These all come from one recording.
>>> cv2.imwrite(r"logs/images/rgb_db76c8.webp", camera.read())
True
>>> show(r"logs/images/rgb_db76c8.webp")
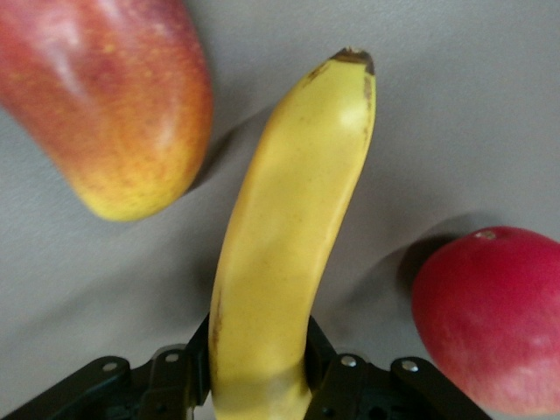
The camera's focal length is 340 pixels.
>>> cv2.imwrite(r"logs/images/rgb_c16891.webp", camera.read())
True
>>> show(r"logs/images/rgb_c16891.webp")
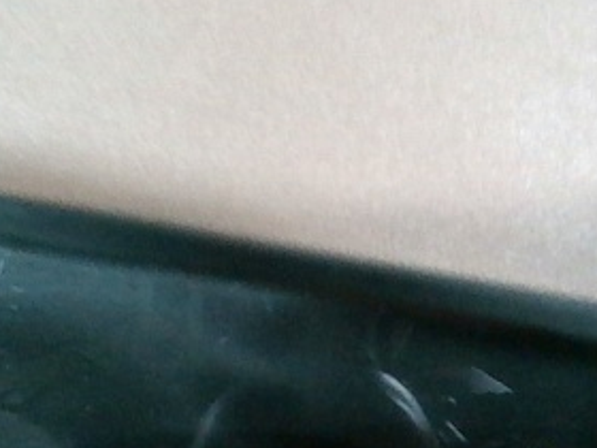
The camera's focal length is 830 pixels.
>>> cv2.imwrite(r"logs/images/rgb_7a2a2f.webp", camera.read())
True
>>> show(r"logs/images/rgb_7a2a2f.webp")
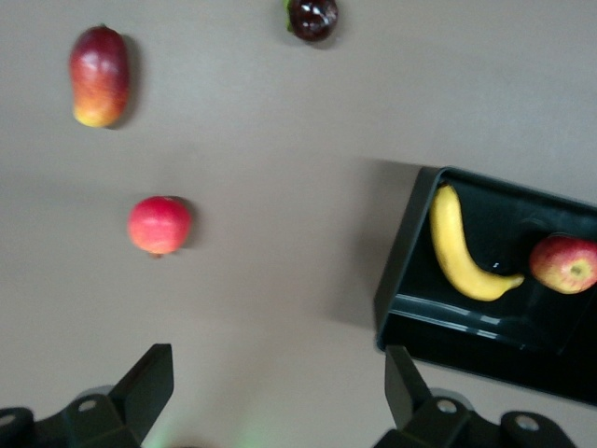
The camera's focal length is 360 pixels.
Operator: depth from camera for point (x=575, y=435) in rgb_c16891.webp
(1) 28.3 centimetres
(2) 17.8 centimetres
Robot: (2) 17.8 centimetres
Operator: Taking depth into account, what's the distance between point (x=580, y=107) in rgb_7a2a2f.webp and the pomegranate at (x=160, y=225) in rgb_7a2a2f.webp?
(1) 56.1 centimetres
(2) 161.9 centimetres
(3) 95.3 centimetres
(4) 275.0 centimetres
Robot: (1) 56.1 centimetres
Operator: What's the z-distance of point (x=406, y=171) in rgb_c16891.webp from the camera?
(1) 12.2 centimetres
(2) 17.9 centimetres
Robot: (2) 17.9 centimetres
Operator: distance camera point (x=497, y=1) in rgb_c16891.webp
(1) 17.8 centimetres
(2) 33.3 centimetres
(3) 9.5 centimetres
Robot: (1) 17.8 centimetres
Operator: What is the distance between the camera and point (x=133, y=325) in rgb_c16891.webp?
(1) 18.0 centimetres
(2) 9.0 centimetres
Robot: (1) 18.0 centimetres
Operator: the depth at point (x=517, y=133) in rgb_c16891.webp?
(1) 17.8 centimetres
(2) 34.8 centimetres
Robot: (1) 17.8 centimetres
